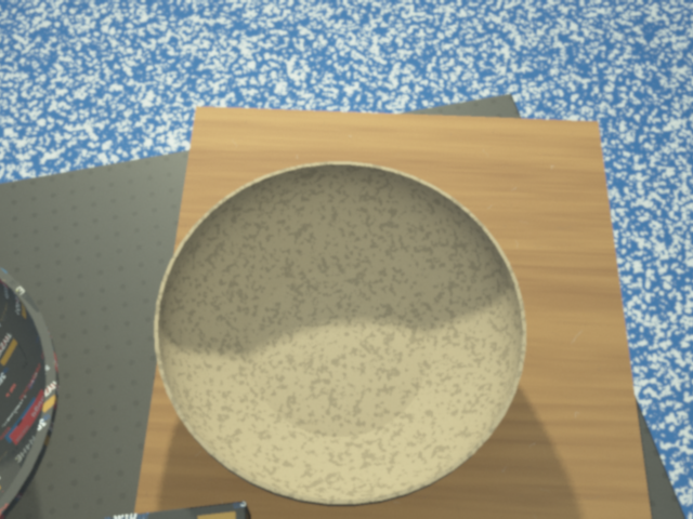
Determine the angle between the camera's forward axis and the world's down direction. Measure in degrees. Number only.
28
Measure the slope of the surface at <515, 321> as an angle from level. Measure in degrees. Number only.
82
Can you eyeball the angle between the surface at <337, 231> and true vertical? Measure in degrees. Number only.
58
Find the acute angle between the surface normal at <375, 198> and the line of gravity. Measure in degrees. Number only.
55
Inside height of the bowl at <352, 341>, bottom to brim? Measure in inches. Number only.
1.9
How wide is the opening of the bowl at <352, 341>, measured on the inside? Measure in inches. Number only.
7.4
